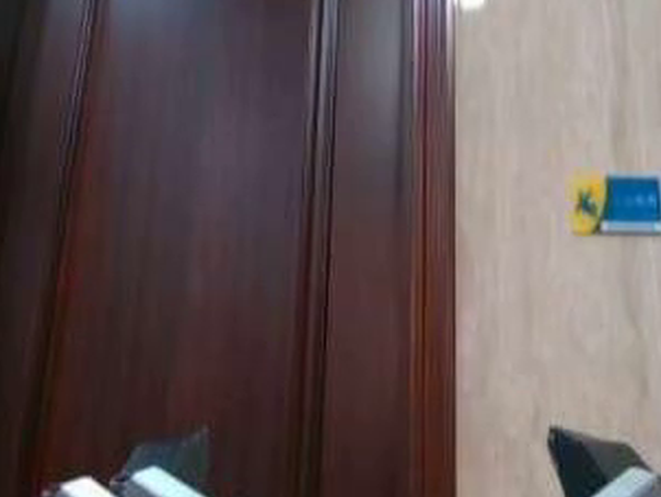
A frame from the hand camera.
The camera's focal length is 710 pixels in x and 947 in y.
whats closer to the camera pixel [454, 395] or pixel [110, 393] Pixel [454, 395] is nearer.
need distance pixel [195, 79] to pixel [110, 393]
In centimetres, please. Roughly 39.5 centimetres in a straight line.
How far apart, point to point, are pixel [379, 222] and pixel [314, 143]? In centimetres, please. Estimated: 14.4 centimetres.
How far does the camera sit from pixel [375, 434]? In centimetres, please. Estimated at 98.6 centimetres.
i need the depth for pixel [314, 143]
In centimetres, please. It's about 110.5 centimetres away.
What's the range from the camera to pixel [379, 222]? In centimetres, please. I'd estimate 105.7 centimetres.
Depth reading at pixel [195, 79]? In centimetres, please. That's 116.2 centimetres.
